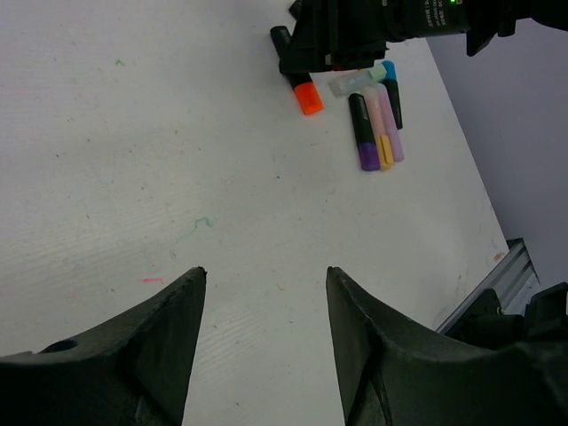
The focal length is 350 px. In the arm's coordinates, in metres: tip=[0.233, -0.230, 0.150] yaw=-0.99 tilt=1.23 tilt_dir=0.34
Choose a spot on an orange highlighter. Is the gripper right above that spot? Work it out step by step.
Orange highlighter: pixel (369, 92)
Spot straight below the gripper: (169, 295)
Gap right in the image ≈ 0.236 m
Gap up in the image ≈ 0.282 m
Image right, in the arm's axes = (cos(yaw), sin(yaw)) = (cos(-0.99), sin(-0.99)) = (0.549, -0.836)
Image up, in the arm's axes = (-sin(yaw), cos(yaw)) = (0.836, 0.549)
Move = gap right × image right + gap up × image up = 0.236 × (0.549, -0.836) + 0.282 × (0.836, 0.549) = (0.365, -0.042) m
Target = tip + move = (0.233, -0.230) + (0.365, -0.042) = (0.598, -0.272) m
Length of the move = √(0.365² + (-0.042)²) = 0.367 m
Lined up (within 0.02 m)? 0.367 ≥ 0.02, so no
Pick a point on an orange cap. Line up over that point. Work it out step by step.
Orange cap: pixel (306, 92)
Spot straight below the gripper: (169, 295)
Gap right in the image ≈ 0.124 m
Gap up in the image ≈ 0.229 m
Image right, in the arm's axes = (cos(yaw), sin(yaw)) = (cos(-0.99), sin(-0.99)) = (0.549, -0.836)
Image up, in the arm's axes = (-sin(yaw), cos(yaw)) = (0.836, 0.549)
Move = gap right × image right + gap up × image up = 0.124 × (0.549, -0.836) + 0.229 × (0.836, 0.549) = (0.260, 0.022) m
Target = tip + move = (0.233, -0.230) + (0.260, 0.022) = (0.493, -0.208) m
Length of the move = √(0.260² + 0.022²) = 0.261 m
Lined up to begin with (within 0.02 m)? 0.261 ≥ 0.02, so no
